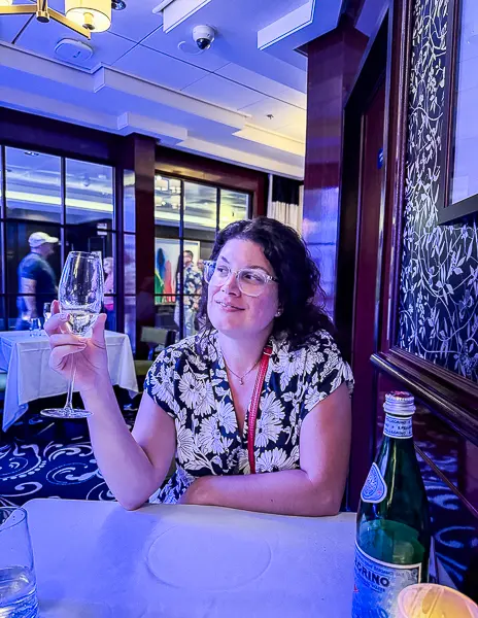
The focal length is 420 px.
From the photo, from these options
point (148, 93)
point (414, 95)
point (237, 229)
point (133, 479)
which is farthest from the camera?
point (148, 93)

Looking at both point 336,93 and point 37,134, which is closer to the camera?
point 336,93

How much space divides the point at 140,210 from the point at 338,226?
3.25 m

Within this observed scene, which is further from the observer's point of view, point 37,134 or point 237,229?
point 37,134

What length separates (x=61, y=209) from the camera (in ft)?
15.2

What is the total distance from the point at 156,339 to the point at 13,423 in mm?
1654

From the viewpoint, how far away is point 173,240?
5609 millimetres

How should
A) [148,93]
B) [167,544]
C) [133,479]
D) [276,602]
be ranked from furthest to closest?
[148,93], [133,479], [167,544], [276,602]

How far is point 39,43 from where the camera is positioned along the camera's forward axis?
3.29 m

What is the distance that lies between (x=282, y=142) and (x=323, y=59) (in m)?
3.18

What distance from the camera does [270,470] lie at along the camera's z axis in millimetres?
1096

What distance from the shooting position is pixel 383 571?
49cm

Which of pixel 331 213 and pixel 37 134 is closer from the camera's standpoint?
pixel 331 213

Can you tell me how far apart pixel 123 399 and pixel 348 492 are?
2.90m

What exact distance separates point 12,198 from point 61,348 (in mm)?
4204

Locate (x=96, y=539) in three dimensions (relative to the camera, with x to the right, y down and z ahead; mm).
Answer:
(-246, 398, 729)

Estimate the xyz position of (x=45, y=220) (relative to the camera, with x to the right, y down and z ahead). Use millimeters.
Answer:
(-2081, -949, 4551)

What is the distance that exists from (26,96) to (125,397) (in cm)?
306

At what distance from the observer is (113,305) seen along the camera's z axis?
16.4 ft

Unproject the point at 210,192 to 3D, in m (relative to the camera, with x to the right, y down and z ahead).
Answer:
(-0.40, -1.67, 6.02)

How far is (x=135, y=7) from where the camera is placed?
2.79m

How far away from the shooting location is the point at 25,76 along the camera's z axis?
3.58 m

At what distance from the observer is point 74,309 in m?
0.96
